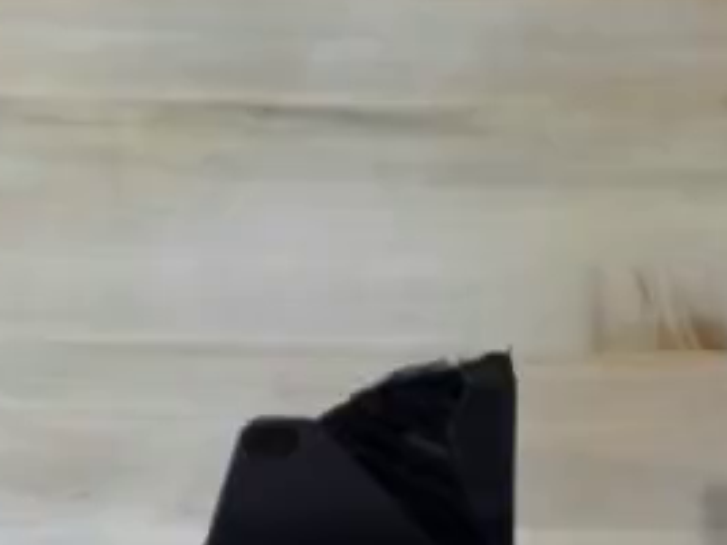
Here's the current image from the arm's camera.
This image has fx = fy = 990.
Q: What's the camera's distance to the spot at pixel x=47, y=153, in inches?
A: 22.0
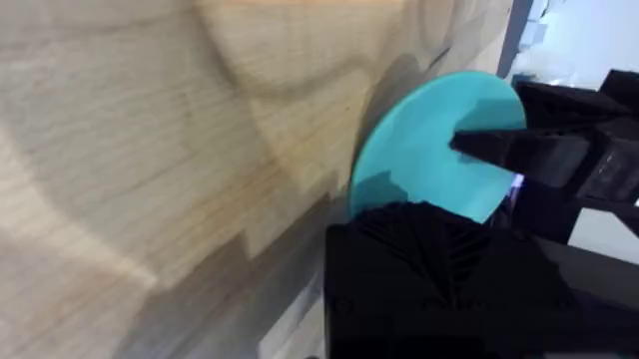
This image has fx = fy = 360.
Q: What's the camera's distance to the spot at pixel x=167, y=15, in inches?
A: 2.9
